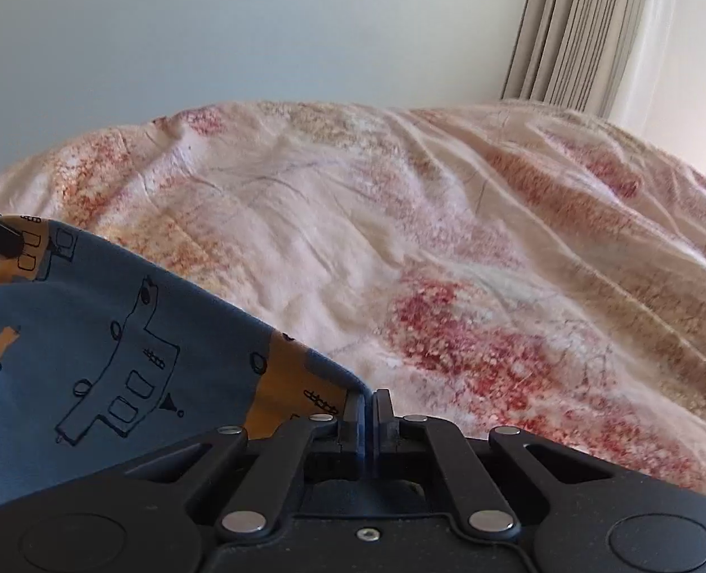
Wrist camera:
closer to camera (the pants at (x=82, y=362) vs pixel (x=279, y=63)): the pants at (x=82, y=362)
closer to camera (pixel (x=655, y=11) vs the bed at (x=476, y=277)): the bed at (x=476, y=277)
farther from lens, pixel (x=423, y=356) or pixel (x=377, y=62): pixel (x=377, y=62)
